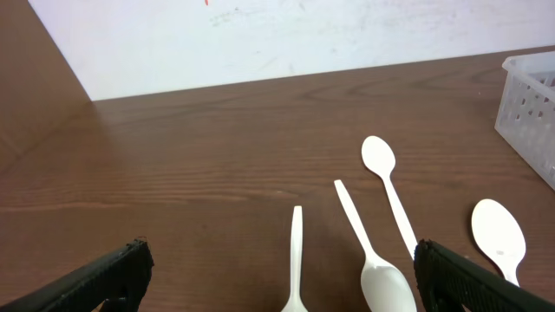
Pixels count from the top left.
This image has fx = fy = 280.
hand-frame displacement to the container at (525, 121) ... right by 27 centimetres / down by 3 centimetres / forward by 22 centimetres
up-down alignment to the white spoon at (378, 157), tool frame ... down by 8 centimetres
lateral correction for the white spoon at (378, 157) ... right by 12 centimetres
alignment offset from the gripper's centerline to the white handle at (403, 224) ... right by 12 centimetres / down by 11 centimetres
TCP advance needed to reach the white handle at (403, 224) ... 15 centimetres
